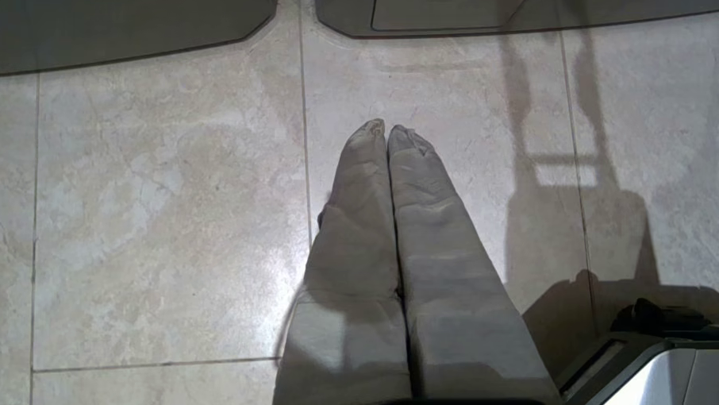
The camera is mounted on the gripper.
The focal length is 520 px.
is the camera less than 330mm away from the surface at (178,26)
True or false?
false

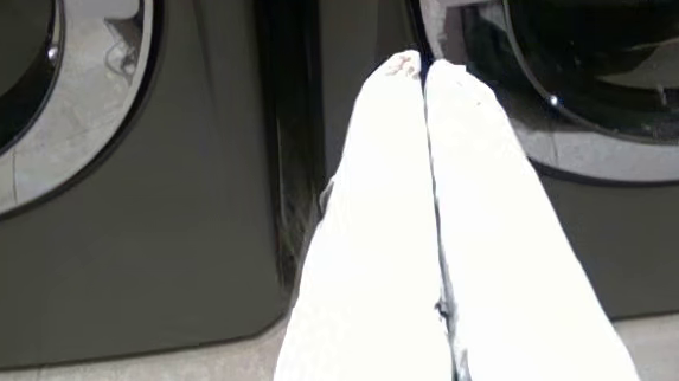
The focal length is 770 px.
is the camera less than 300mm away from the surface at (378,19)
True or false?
false

